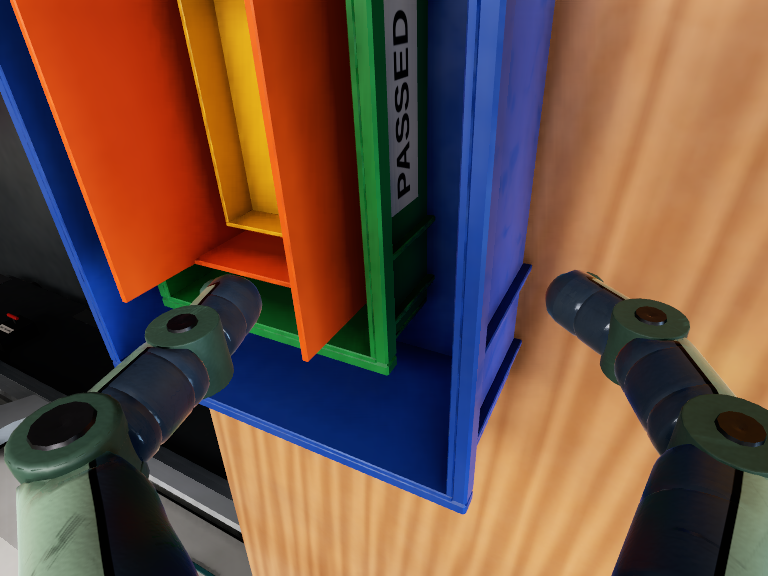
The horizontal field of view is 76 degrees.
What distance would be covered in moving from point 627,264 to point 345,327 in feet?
0.59

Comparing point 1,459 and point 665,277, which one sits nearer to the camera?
point 665,277

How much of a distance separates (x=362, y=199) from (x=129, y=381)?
0.631 feet

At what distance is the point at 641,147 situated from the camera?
9.97 inches

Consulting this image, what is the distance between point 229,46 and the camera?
1.062 feet

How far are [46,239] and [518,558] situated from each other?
281.3 cm

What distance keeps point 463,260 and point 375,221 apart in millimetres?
70

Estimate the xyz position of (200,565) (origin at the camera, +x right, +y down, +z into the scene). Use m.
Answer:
(-0.491, 0.742, 1.303)

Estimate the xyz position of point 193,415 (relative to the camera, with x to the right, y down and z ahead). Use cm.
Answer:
(-75.4, 50.5, 192.8)

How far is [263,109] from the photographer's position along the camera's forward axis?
0.20m

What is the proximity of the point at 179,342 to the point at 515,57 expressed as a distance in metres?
0.18

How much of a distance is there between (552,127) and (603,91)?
0.098ft

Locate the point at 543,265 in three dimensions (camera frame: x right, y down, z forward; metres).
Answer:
(0.101, -0.014, 0.310)

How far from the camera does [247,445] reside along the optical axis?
608 millimetres

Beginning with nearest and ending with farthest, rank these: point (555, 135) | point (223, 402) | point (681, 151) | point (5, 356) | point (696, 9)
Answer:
point (696, 9) → point (681, 151) → point (555, 135) → point (223, 402) → point (5, 356)

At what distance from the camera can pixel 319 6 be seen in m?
0.21

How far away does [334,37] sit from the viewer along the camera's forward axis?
8.79 inches

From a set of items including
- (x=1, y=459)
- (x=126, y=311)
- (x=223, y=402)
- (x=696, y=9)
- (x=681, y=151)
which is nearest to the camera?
(x=696, y=9)

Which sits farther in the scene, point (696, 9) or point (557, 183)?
point (557, 183)

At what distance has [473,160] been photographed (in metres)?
0.17

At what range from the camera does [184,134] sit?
335 millimetres

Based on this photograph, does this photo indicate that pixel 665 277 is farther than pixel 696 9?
Yes

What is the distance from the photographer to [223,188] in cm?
35.4
